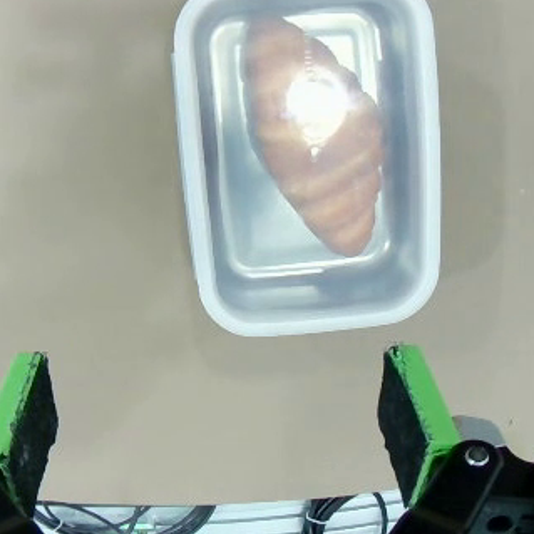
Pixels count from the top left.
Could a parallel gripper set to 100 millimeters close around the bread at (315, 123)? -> yes
